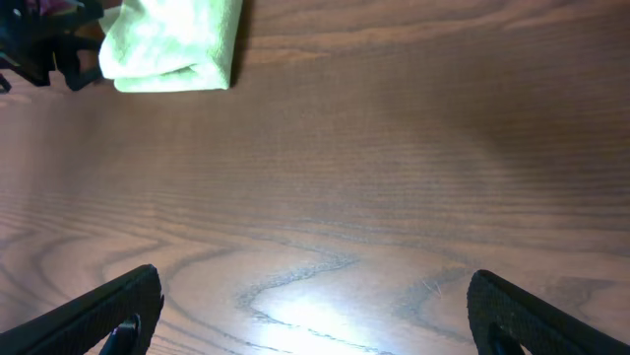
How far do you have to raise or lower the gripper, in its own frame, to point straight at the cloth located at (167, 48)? Move 55 millimetres up.
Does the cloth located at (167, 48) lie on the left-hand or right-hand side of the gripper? Pretty sure it's left.
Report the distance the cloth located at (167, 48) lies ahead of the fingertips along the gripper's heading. 259 millimetres or so.
